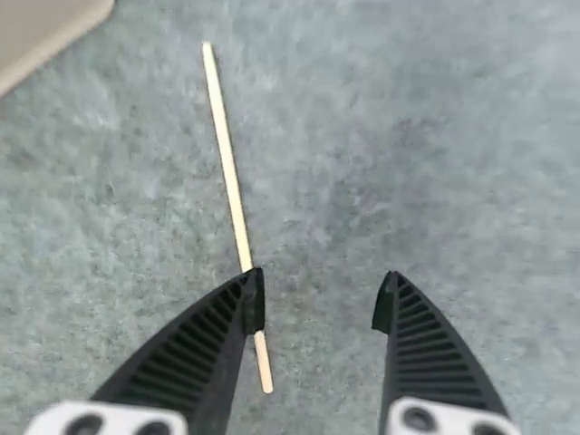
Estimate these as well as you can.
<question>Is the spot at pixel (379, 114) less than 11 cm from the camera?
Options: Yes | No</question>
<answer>No</answer>
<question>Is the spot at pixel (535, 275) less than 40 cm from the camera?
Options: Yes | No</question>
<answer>Yes</answer>
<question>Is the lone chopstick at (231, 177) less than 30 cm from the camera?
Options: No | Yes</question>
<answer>Yes</answer>
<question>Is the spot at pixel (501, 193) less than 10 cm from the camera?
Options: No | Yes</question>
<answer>No</answer>
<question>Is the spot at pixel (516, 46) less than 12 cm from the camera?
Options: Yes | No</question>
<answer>No</answer>
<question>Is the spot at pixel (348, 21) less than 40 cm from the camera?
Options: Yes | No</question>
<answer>Yes</answer>
